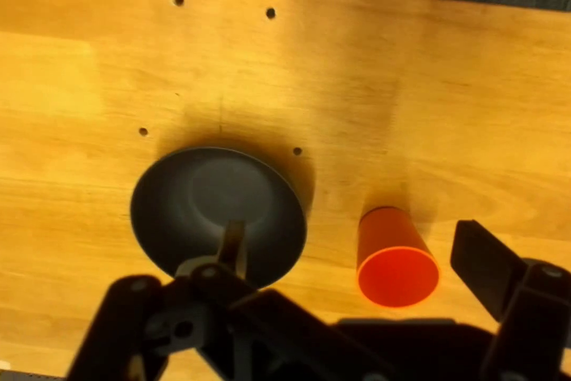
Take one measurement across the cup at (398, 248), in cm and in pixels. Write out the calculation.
Physical size ≈ 10.1 cm
Edge pixels: (398, 208), (398, 307)
Apparent size = 307 − 208 = 99 px
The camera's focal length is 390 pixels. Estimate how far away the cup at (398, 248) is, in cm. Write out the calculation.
Distance from the camera = focal length × physical size ÷ apparent size = 390 × 10.1 ÷ 99 = 39.8 cm
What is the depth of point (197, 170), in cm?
41.6
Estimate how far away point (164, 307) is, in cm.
10.8
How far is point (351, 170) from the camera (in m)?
0.403
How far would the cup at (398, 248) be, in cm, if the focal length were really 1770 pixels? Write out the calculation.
Distance from the camera = focal length × physical size ÷ apparent size = 1770 × 10.1 ÷ 99 = 180.6 cm
